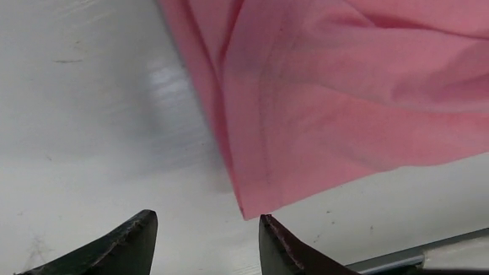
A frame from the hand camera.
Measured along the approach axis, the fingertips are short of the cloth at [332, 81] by 5 centimeters.
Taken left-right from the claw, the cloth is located 6 centimeters right.
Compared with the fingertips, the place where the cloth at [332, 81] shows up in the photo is higher.
